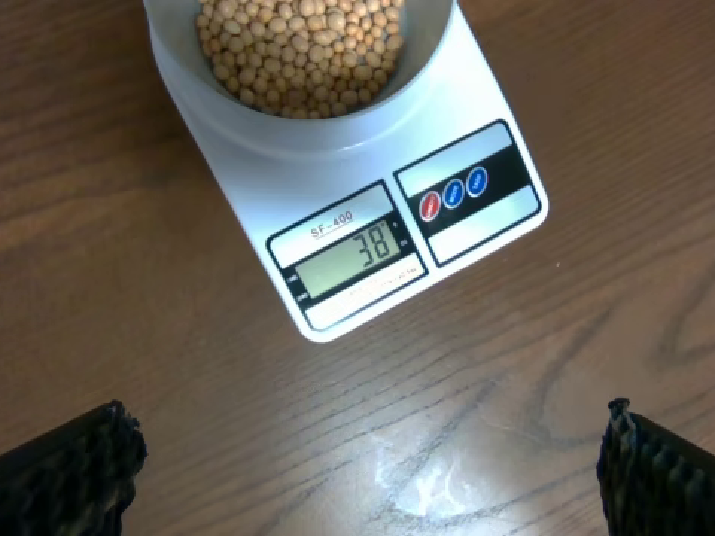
Depth estimate for the spot at pixel (x=194, y=119), please. Report lengths in millimetres. Answer in a sentence.
Answer:
I'd estimate 234 mm.
Depth reading at the spot at pixel (x=361, y=283)? Report lengths in millimetres. Tell me briefly.
Answer:
249 mm or so.
Looking at this photo, what's the depth of the spot at pixel (x=5, y=180)? Report lengths in millimetres. Tell me briefly.
Answer:
Maybe 248 mm.
Depth of the spot at pixel (x=306, y=362) from the viewer? Report lengths in millimetres. Answer in a sentence.
Answer:
I'd estimate 264 mm.
